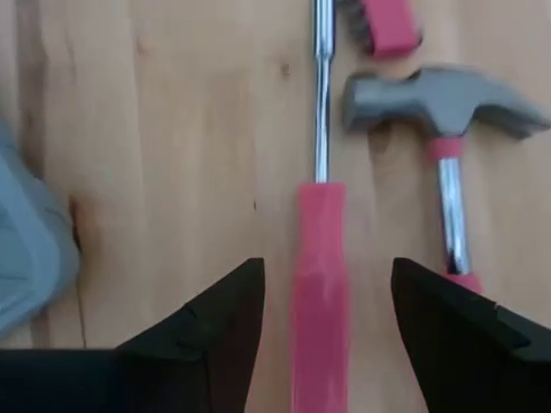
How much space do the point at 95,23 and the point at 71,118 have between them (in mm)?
40

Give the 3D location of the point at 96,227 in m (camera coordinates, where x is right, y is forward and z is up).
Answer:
(-0.067, 0.142, -0.008)

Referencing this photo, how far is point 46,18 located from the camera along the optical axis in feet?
0.498

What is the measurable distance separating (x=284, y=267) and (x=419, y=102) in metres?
0.079

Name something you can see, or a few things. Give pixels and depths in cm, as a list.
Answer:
- hammer (445, 115): 13.4 cm
- pink-handled screwdriver (320, 286): 12.8 cm

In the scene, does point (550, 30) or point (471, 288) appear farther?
point (550, 30)

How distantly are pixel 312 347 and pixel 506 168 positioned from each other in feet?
0.349

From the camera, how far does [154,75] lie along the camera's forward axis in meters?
0.150

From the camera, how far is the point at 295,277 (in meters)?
0.135

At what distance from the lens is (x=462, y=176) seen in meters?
0.147

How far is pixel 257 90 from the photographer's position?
0.150 meters

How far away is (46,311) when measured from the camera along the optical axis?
139 millimetres

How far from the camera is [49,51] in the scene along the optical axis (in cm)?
15.0

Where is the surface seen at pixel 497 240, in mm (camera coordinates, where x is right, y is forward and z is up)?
(89, 145, -14)

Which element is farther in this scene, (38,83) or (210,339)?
(38,83)

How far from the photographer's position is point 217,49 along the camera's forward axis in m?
0.152

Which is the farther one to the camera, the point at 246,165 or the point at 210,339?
the point at 246,165

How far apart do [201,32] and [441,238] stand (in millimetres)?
125
